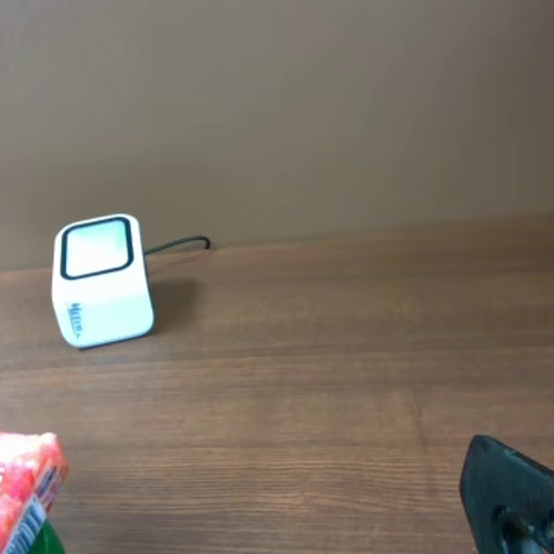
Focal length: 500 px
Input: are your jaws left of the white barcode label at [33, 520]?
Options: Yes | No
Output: No
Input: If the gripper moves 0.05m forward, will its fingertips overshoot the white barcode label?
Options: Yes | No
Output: No
